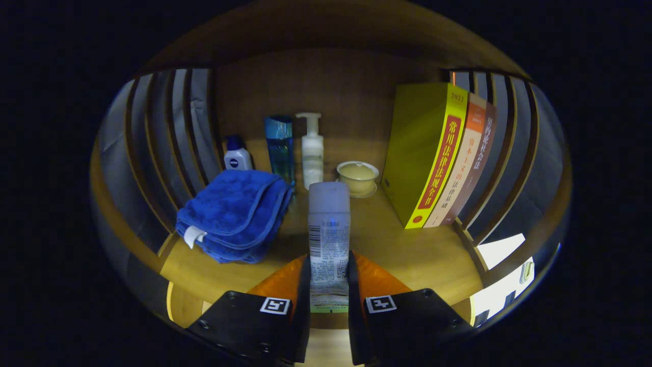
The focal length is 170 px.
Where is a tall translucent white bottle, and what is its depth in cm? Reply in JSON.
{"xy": [329, 229], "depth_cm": 11.5}
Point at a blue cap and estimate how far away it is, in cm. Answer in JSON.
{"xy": [234, 142], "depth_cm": 31.5}
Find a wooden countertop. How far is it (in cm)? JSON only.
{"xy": [423, 255], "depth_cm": 21.7}
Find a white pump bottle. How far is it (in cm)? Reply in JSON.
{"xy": [311, 152], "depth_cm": 32.2}
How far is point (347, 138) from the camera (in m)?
0.342
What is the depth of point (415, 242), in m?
0.241
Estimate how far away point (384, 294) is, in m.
0.071
